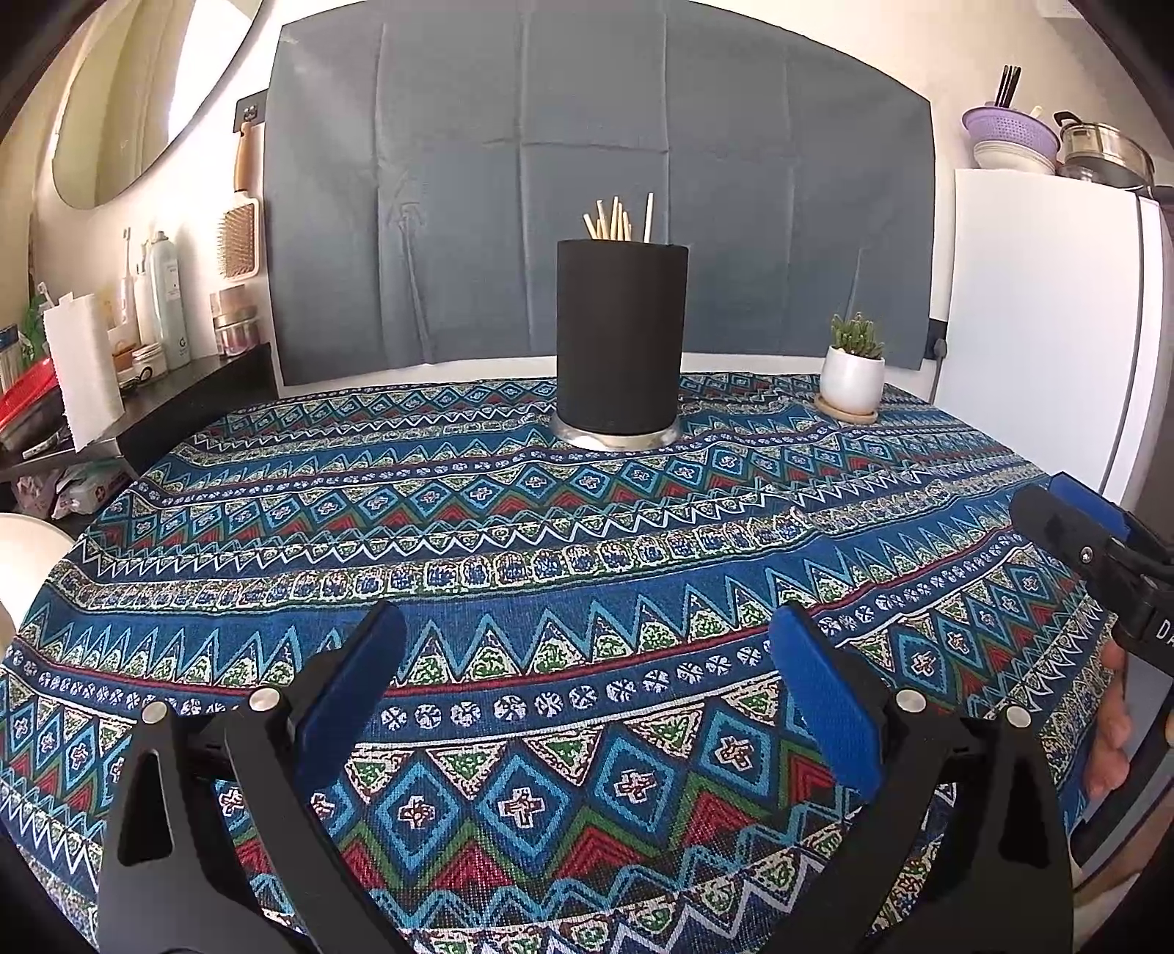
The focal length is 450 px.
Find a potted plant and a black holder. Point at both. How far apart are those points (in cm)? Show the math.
Potted plant: pixel (853, 371), depth ≈ 42.7 cm
Black holder: pixel (622, 353), depth ≈ 33.3 cm
Gap across the image ≈ 26.9 cm
Depth gap = 42.7 - 33.3 = 9.4 cm
Straight-line distance = √(gap across the image² + depth gap²) = √(26.9² + 9.4²) = 28.5 cm
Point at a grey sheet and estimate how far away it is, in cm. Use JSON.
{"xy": [588, 184], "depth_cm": 51.8}
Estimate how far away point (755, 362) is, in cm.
67.9
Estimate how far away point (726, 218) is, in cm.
56.3
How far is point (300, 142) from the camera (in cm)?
40.6
